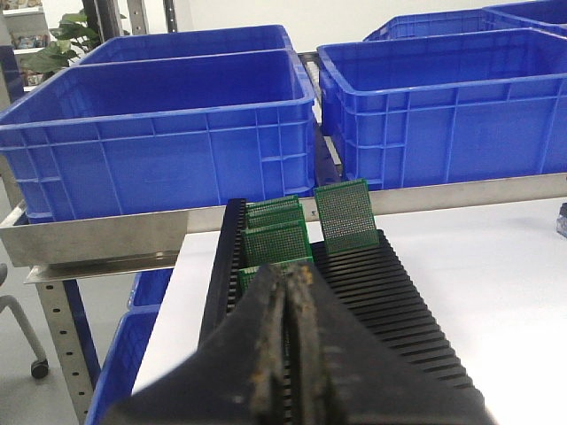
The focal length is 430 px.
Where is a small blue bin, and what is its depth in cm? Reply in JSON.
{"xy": [268, 37], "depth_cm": 108.8}
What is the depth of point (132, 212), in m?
0.618
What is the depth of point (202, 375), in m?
0.066
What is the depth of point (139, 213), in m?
0.617
